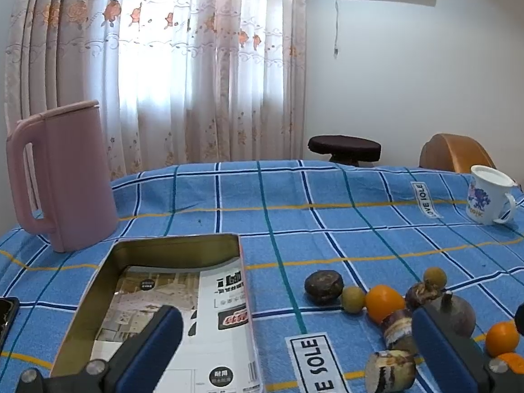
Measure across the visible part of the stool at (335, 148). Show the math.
Real span: about 58.4 cm
Endpoints: (308, 144), (380, 155)
Span in pixels = sqrt((380 - 308)^2 + (155 - 144)^2) = 73 px
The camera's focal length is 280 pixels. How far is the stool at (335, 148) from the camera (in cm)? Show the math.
Distance from the camera = focal length * real span / span in pixels = 280 * 58.4 / 73 = 224.0 cm
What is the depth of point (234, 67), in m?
1.449
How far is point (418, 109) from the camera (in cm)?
219.1
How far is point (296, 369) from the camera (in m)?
0.196
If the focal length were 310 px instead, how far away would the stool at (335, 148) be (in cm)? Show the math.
Distance from the camera = focal length * real span / span in pixels = 310 * 58.4 / 73 = 248.0 cm
